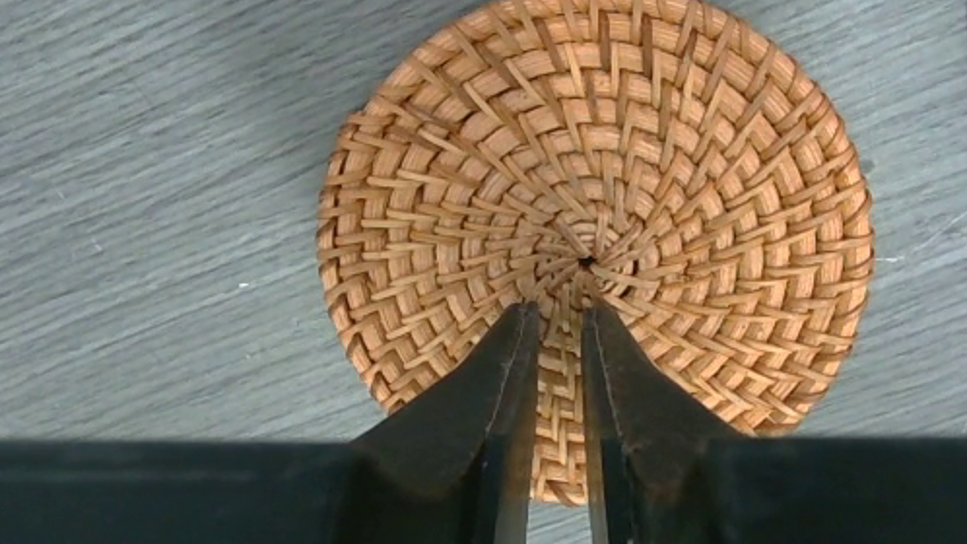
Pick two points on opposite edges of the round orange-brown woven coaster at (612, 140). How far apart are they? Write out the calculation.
Real size ≈ 10.3 cm
Opposite edges: (336, 323), (847, 142)
Size in the image = √((847 − 336)² + (323 − 142)²) = 542 px
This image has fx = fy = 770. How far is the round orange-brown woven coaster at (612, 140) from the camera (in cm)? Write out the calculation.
Distance from the camera = focal length × real size / size in the image = 770 × 10.3 / 542 = 14.6 cm
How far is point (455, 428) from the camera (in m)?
0.085
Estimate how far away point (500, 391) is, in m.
0.097
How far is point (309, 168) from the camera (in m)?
0.149
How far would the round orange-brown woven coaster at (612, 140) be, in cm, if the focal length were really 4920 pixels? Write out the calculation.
Distance from the camera = focal length × real size / size in the image = 4920 × 10.3 / 542 = 93.5 cm
